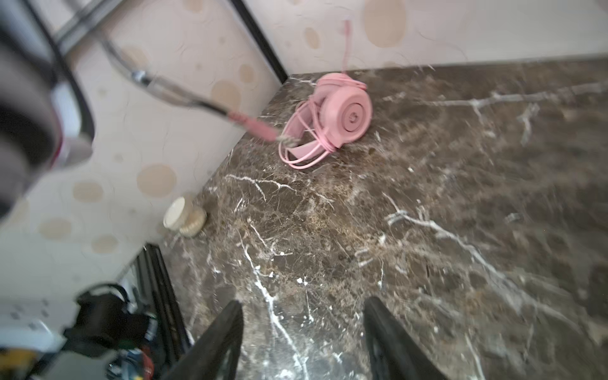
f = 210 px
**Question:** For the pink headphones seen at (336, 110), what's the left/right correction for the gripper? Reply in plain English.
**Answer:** The side offset from the fingertips to the pink headphones works out to 6.6 cm to the right.

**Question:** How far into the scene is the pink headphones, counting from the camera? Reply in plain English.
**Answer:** The pink headphones appear at a camera distance of 39.2 cm.

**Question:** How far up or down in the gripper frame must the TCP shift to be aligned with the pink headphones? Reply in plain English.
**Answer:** In the tool frame, the pink headphones's up/down displacement from the approach line is 3.1 cm up.

